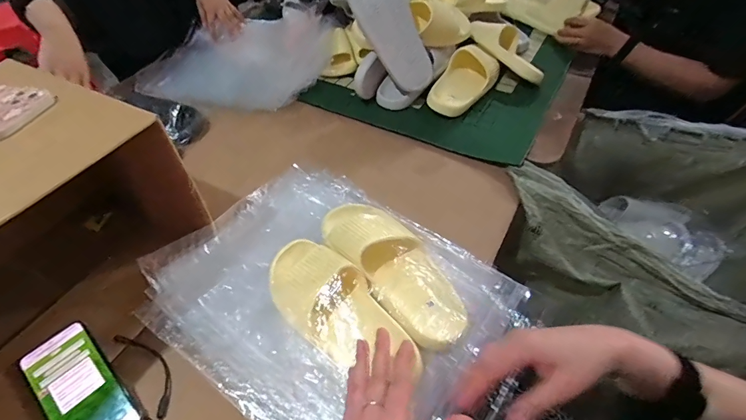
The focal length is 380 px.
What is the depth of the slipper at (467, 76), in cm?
82.3
